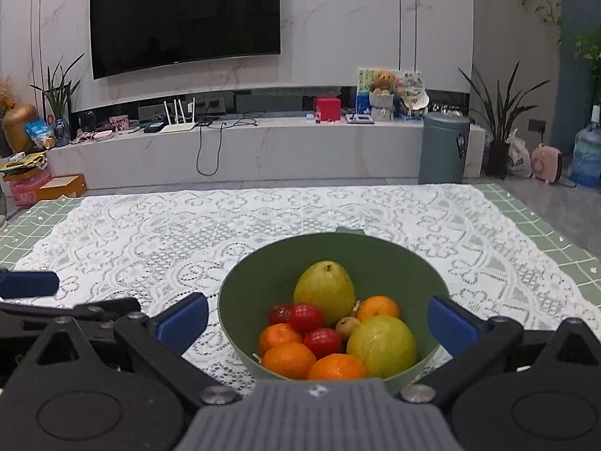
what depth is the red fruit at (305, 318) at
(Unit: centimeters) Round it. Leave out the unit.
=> 29
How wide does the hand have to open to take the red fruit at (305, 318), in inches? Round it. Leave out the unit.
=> 1
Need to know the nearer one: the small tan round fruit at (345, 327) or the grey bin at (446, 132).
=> small tan round fruit
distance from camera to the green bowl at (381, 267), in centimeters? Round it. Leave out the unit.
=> 35
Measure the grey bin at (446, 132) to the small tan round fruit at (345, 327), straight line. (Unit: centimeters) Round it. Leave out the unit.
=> 150
